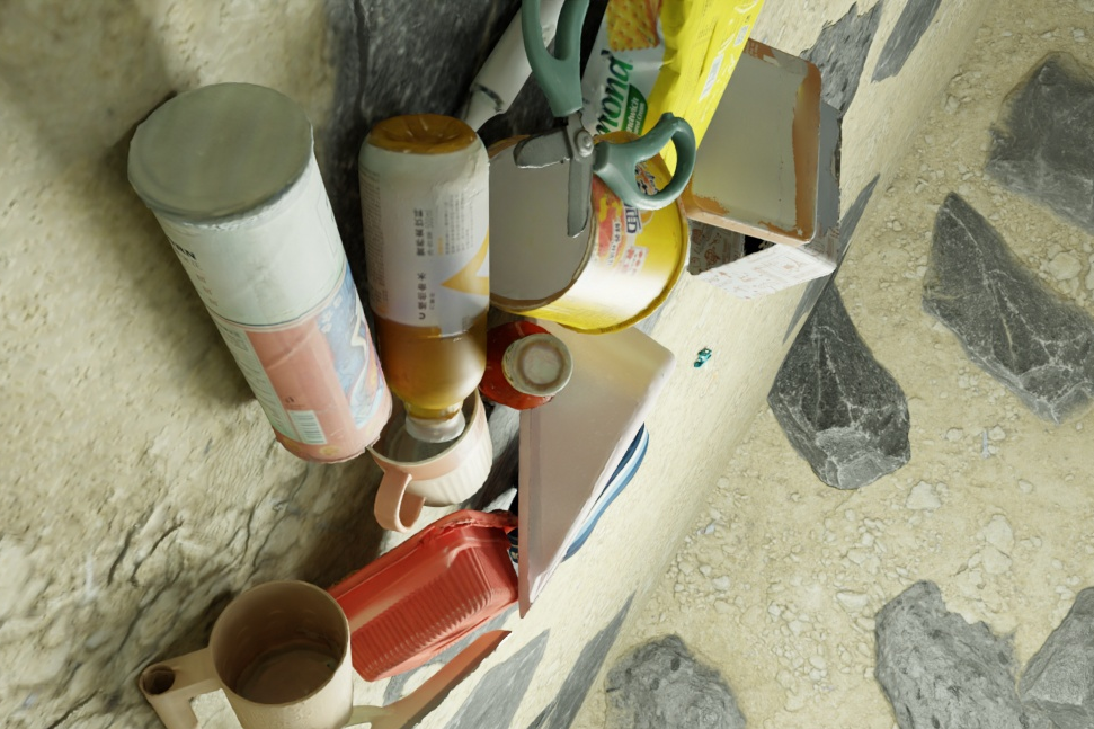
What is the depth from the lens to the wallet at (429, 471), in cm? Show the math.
Edges: (369, 452), (486, 416)
True size across the view ≈ 9.9 cm
Apparent size = √((486 - 369)² + (452 - 416)²) = 122 px
Focal length ≈ 1030 px
Distance = focal length × true size / apparent size = 1030 × 9.9 / 122 = 83.6 cm
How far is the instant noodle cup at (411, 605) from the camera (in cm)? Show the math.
Edges: (351, 640), (515, 533)
True size across the view ≈ 15.2 cm
Apparent size = √((515 - 351)² + (640 - 533)²) = 196 px
Distance = focal length × true size / apparent size = 1030 × 15.2 / 196 = 79.9 cm
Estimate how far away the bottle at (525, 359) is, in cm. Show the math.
Edges: (485, 365), (572, 364)
True size across the view ≈ 5.5 cm
Apparent size = √((572 - 485)² + (365 - 364)²) = 87 px
Distance = focal length × true size / apparent size = 1030 × 5.5 / 87 = 65.1 cm
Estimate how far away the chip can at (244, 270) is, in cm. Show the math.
Edges: (179, 93), (378, 438)
True size across the view ≈ 18.9 cm
Apparent size = √((378 - 179)² + (438 - 93)²) = 398 px
Distance = focal length × true size / apparent size = 1030 × 18.9 / 398 = 48.9 cm
